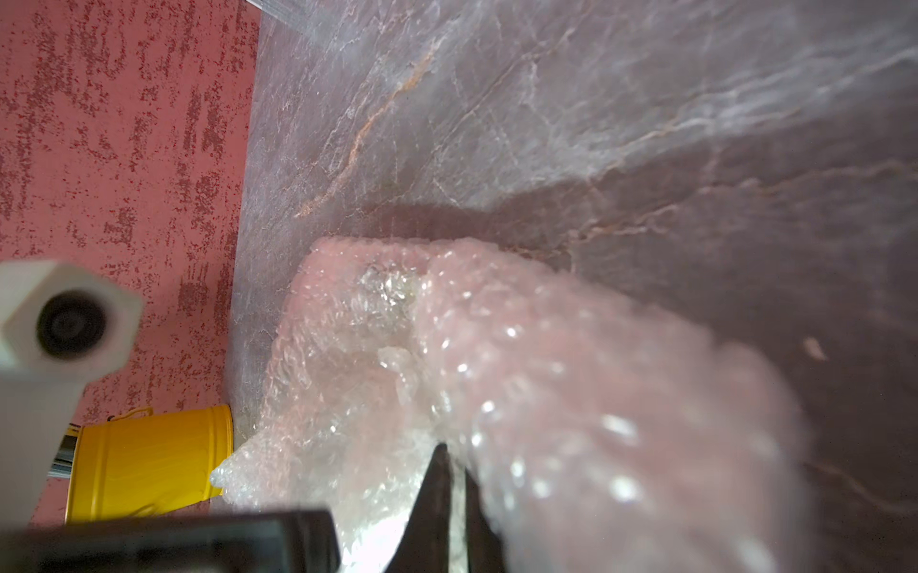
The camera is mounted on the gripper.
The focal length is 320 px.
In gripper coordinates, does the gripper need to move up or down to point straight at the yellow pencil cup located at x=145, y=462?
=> down
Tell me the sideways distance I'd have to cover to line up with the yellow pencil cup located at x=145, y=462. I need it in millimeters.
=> 298 millimetres to the left
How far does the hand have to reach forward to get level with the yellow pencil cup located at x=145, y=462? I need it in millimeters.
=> 139 millimetres
